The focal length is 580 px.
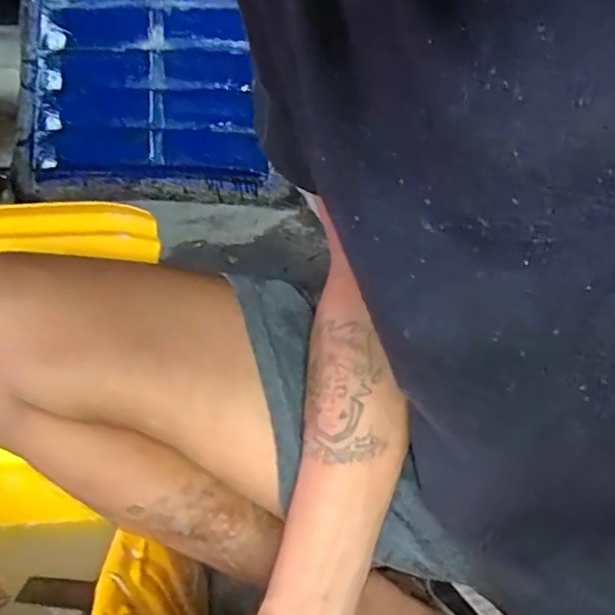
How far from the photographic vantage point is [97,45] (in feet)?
4.384

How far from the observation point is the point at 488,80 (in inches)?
7.24

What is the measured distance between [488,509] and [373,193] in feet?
0.557

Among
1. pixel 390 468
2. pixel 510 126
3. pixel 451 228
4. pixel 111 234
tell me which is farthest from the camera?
pixel 111 234

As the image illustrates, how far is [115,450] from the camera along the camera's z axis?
39.7cm

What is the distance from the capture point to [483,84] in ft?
0.606

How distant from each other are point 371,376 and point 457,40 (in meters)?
0.239

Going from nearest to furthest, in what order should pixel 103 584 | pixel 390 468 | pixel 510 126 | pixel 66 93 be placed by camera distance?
pixel 510 126 → pixel 390 468 → pixel 103 584 → pixel 66 93

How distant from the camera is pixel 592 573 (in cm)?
24.3

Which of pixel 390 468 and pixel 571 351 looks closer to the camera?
pixel 571 351

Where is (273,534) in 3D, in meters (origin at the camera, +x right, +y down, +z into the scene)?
(-0.024, 0.168, 0.451)

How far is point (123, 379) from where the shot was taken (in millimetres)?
388

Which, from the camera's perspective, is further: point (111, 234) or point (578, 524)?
point (111, 234)

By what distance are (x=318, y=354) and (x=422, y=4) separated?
0.842 ft

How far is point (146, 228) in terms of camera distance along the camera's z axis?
0.489 m

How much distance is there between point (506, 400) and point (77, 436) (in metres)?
0.277

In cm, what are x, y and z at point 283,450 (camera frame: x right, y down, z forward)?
(-1.5, 9.6, 40.4)

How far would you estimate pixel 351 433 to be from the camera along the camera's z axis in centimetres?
37.9

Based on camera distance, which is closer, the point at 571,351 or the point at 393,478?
the point at 571,351

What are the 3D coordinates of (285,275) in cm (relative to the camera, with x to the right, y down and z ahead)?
(-4.2, -6.5, 115.0)

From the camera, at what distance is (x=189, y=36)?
1330mm

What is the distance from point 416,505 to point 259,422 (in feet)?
0.407

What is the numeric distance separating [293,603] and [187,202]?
3.741ft
